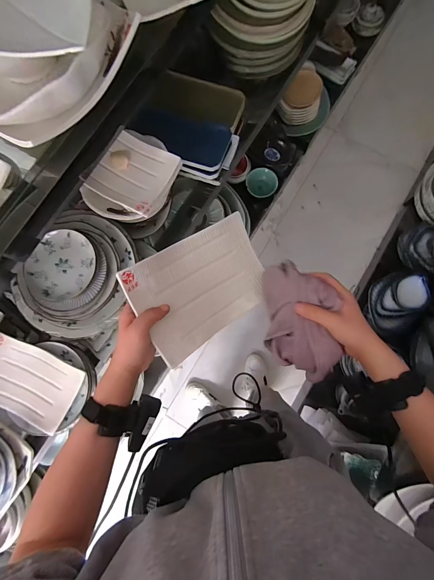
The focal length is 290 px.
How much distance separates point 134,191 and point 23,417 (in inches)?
21.73

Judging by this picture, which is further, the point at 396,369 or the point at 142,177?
the point at 142,177

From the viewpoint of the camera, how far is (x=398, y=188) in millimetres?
1539

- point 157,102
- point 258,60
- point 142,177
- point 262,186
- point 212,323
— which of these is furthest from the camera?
point 262,186

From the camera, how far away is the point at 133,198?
59.1 cm

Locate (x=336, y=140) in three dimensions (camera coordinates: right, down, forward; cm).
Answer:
(62.9, -78.5, 153.9)

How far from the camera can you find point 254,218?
154.6 cm

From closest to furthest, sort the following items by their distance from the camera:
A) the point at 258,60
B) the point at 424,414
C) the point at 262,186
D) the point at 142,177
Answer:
the point at 424,414 → the point at 142,177 → the point at 258,60 → the point at 262,186

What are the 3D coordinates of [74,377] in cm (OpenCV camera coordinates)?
(-31.9, 19.7, 65.5)

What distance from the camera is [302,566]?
19.6cm

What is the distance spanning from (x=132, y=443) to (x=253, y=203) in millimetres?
1329

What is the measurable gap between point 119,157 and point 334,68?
1417 mm

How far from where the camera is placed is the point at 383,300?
3.884 ft

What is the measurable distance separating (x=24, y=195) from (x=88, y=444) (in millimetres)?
388

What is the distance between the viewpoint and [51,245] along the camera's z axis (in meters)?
0.617

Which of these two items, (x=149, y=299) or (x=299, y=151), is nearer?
(x=149, y=299)

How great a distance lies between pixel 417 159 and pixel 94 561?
2.041 m

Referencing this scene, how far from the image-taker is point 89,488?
1.090ft

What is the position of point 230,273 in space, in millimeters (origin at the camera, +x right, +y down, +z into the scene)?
(21, -27, 465)

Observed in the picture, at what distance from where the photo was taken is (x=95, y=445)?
0.346 m

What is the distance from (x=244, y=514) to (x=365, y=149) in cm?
178.6

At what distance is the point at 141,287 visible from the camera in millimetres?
390
